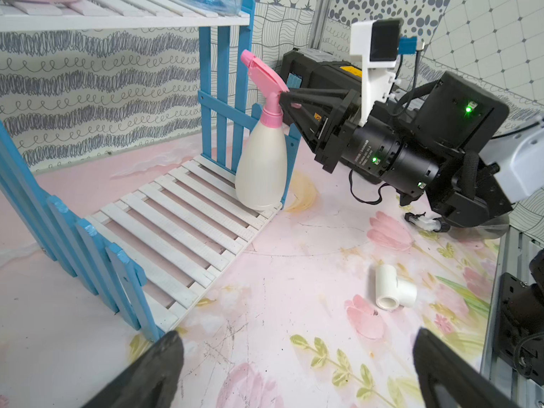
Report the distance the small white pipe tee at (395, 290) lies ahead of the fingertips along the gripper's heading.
Something like 0.215 m.

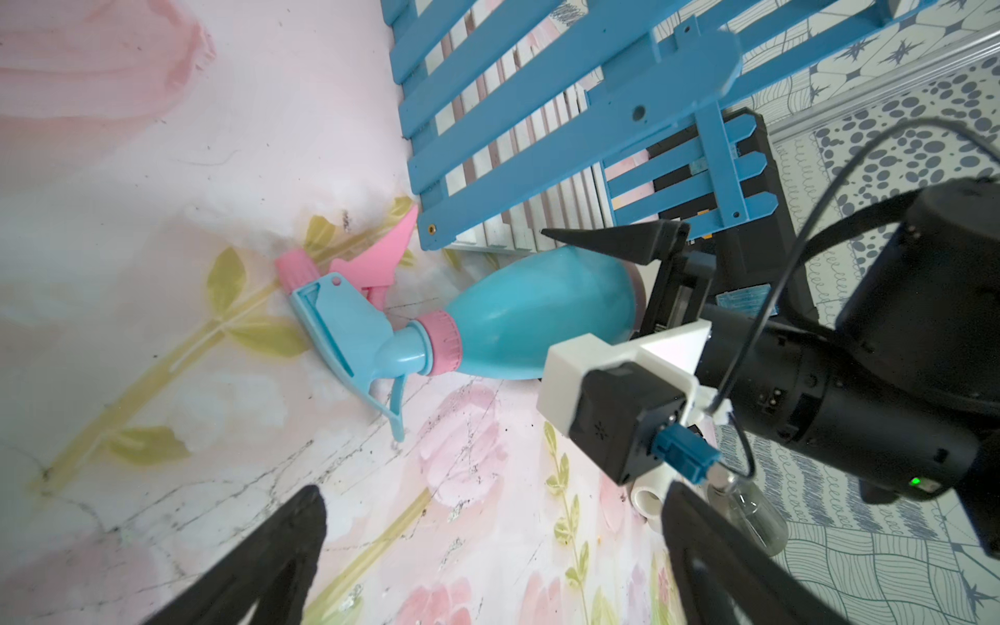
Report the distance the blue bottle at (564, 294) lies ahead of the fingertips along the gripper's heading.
Something like 0.117 m.

